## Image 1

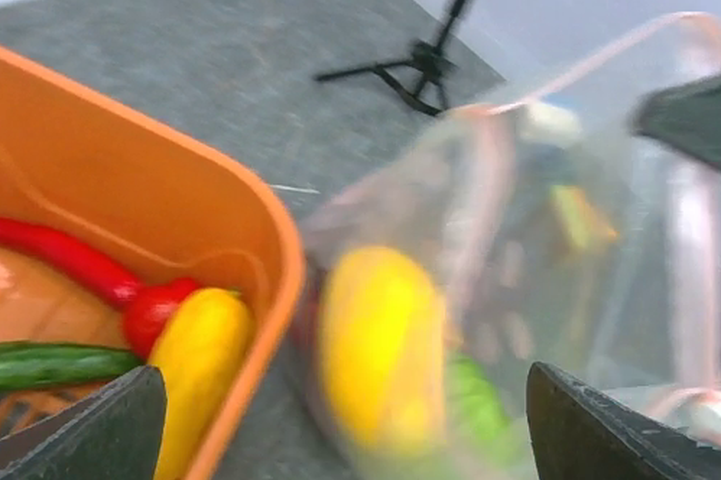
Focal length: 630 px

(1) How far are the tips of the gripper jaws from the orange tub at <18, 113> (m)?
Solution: 0.307
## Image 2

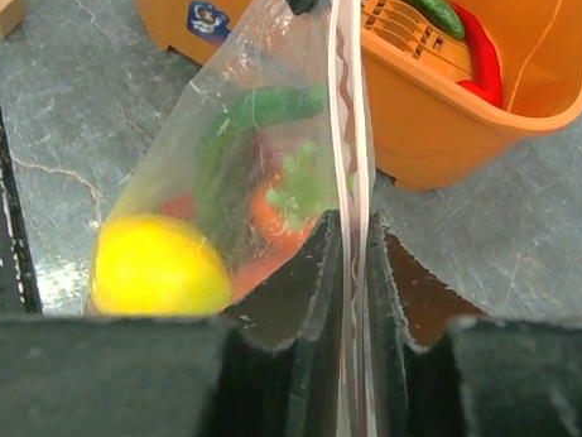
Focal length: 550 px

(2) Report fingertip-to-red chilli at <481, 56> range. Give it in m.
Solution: 0.446
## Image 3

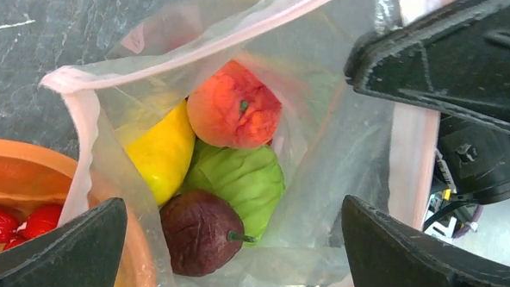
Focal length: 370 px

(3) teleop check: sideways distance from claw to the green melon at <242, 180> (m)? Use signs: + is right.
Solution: 0.006
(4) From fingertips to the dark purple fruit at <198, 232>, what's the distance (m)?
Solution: 0.075
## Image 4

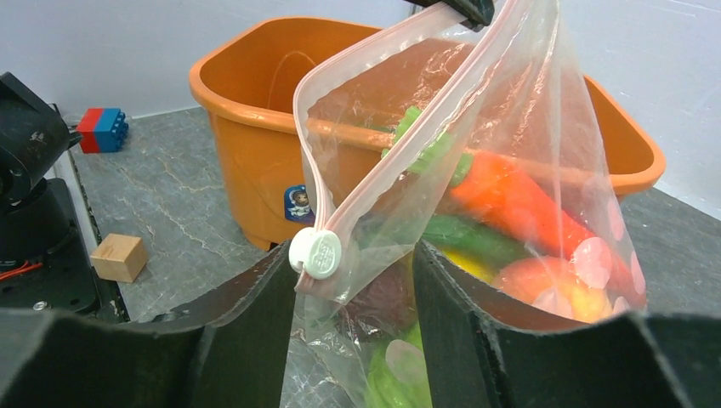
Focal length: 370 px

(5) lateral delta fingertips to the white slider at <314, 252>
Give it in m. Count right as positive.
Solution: -0.013
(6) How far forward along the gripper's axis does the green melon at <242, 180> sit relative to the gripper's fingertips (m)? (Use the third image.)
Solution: 0.067
